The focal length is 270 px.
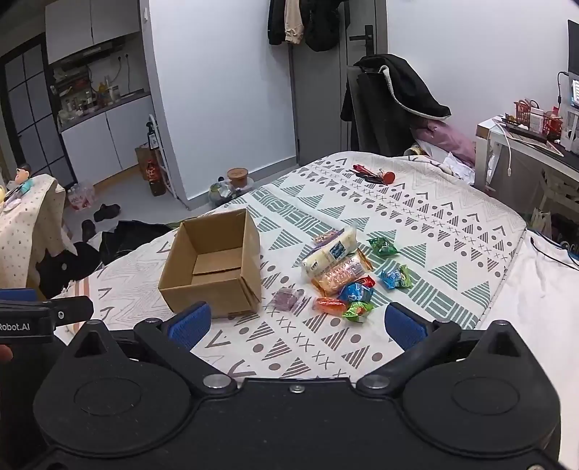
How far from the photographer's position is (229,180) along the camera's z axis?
166.8cm

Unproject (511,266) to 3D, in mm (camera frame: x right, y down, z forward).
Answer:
(470, 63, 453)

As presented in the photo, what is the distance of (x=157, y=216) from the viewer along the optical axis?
5.189 feet

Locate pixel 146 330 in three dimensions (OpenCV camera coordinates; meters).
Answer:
(-0.050, 0.031, 0.076)

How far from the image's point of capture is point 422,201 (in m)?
0.667

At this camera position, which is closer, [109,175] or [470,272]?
[470,272]

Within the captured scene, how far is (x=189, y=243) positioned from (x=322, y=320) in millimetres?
327

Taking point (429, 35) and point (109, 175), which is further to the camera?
point (109, 175)

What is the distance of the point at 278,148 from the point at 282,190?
118.3cm

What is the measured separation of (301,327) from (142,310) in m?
0.322

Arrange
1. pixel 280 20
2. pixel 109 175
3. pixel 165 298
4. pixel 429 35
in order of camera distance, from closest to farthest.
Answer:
1. pixel 165 298
2. pixel 429 35
3. pixel 280 20
4. pixel 109 175

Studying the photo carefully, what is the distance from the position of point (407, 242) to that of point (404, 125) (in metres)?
0.695

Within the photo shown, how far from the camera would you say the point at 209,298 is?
40.5 cm

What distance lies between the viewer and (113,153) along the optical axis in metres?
2.009

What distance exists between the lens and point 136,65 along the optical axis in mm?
2047

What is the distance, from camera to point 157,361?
66 millimetres

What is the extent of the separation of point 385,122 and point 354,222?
1.558ft

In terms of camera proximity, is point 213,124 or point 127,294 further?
point 213,124

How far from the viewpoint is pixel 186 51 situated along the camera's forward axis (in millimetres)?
1112

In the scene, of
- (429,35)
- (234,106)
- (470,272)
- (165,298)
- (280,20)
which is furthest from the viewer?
(234,106)

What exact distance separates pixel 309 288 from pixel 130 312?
1.199 ft

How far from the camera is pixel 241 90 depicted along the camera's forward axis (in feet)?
4.763

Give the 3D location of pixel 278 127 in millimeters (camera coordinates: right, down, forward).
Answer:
(-131, -764, 1762)
